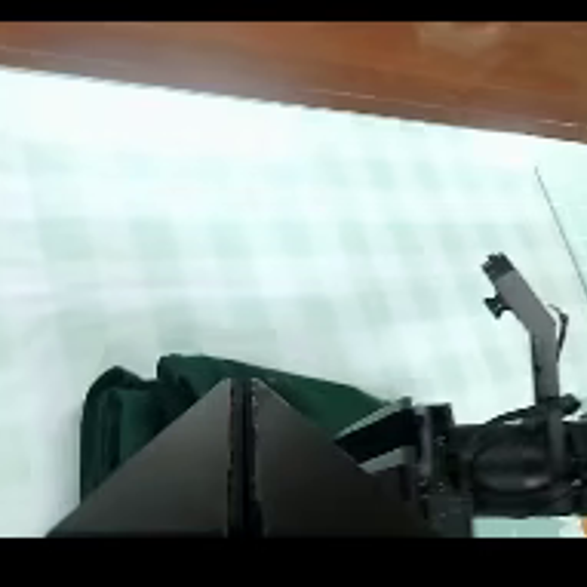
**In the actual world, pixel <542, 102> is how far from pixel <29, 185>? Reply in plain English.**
The vector from pixel <542, 102> to pixel <29, 185> has a length of 67.8 cm.

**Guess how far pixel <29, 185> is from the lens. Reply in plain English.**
From the viewpoint of this photo, pixel <29, 185> is 54.9 cm away.

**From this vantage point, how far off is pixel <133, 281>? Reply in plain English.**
Pixel <133, 281> sits 57.2 cm from the camera.

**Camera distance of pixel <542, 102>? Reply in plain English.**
The depth at pixel <542, 102> is 95.7 cm.

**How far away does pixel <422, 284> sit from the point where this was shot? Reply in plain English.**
The z-distance from the camera to pixel <422, 284> is 77.9 cm.

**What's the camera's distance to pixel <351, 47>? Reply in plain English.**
Pixel <351, 47> lies at roughly 71.8 cm from the camera.

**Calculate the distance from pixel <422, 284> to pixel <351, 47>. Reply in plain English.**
The distance separating pixel <422, 284> and pixel <351, 47> is roughly 24.9 cm.

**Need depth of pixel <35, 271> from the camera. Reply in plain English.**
Pixel <35, 271> has a depth from the camera of 52.6 cm.

